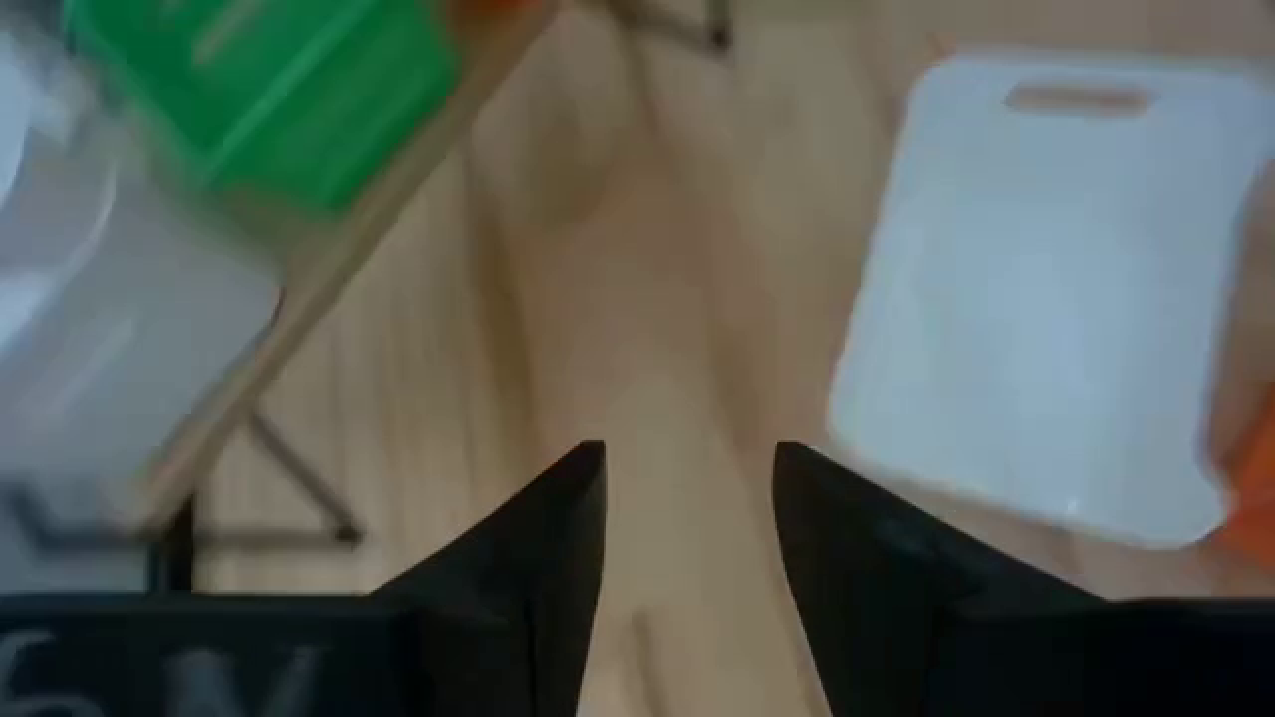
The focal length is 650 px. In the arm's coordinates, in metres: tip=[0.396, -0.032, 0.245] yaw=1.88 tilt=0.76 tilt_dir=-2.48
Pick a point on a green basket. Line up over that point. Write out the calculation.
Green basket: pixel (285, 86)
Where the gripper would land: (817, 561)
Offset right in the picture ≈ -0.149 m
Offset up in the picture ≈ 0.149 m
Picture right, in the arm's axes = (cos(yaw), sin(yaw)) = (cos(1.88), sin(1.88)) = (-0.304, 0.953)
Picture up, in the arm's axes = (-sin(yaw), cos(yaw)) = (-0.953, -0.304)
Move = offset right * picture right + offset up * picture up = -0.149 * (-0.304, 0.953) + 0.149 * (-0.953, -0.304) = (-0.097, -0.187) m
Goal = tip + move = (0.396, -0.032) + (-0.097, -0.187) = (0.299, -0.219) m
Distance to move = sqrt((-0.097)^2 + (-0.187)^2) = 0.211 m
Lined up to begin with (within 0.02 m)? 0.211 >= 0.02, so no
